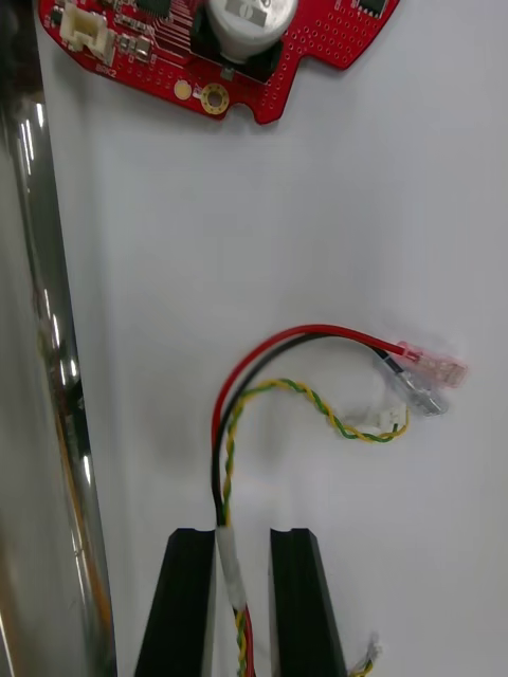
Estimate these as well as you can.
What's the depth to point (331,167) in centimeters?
Roughly 9.7cm from the viewpoint.

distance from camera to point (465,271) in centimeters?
Roughly 10.4cm from the viewpoint.

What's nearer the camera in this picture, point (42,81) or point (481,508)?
Going with point (42,81).

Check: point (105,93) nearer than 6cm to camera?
no

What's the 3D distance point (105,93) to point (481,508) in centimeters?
Best guess: 15.0cm.

